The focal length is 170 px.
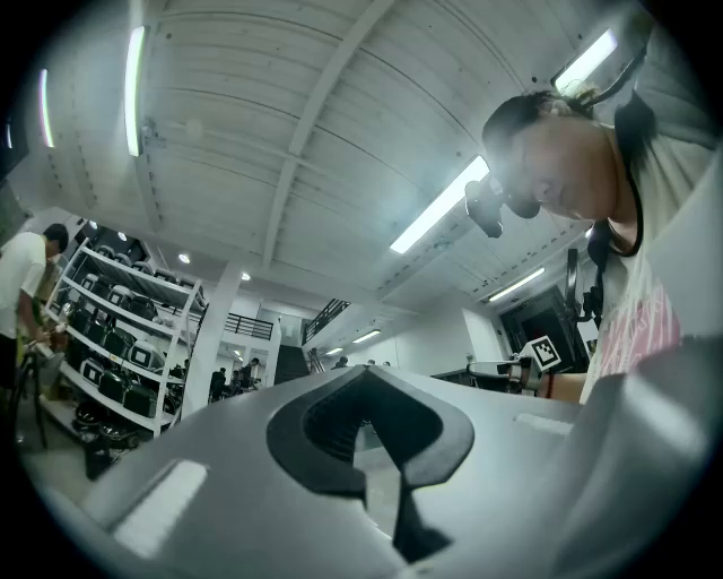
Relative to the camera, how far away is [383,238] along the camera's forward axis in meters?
2.15

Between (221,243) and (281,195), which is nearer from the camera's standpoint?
(281,195)

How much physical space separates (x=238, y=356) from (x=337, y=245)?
329.57 inches

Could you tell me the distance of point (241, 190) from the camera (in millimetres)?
1473

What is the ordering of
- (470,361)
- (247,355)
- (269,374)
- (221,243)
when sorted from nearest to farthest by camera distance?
1. (221,243)
2. (470,361)
3. (269,374)
4. (247,355)

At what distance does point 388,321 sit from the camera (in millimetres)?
4558

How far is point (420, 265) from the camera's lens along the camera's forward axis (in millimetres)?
2443

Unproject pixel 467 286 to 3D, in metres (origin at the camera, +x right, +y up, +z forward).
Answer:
(2.197, -0.055, 3.216)

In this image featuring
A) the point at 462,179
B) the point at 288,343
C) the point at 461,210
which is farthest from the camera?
the point at 288,343

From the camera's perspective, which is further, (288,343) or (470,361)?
(288,343)

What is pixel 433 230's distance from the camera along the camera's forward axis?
2.05 metres

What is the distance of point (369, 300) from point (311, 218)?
5.950 ft

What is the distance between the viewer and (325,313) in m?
6.24

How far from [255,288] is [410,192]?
784.8 cm

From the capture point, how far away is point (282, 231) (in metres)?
1.99

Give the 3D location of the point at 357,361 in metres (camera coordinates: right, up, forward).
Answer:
(-0.145, -2.508, 5.208)

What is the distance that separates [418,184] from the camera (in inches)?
60.99

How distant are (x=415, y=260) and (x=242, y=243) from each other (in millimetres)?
2579

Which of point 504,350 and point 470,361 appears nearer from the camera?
point 470,361

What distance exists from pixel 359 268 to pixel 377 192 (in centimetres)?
126.6

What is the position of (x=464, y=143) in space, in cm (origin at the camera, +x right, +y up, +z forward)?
(95.1, 130.7, 115.2)

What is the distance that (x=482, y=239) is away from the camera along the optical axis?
2.14 meters

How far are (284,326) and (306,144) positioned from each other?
885.0 cm
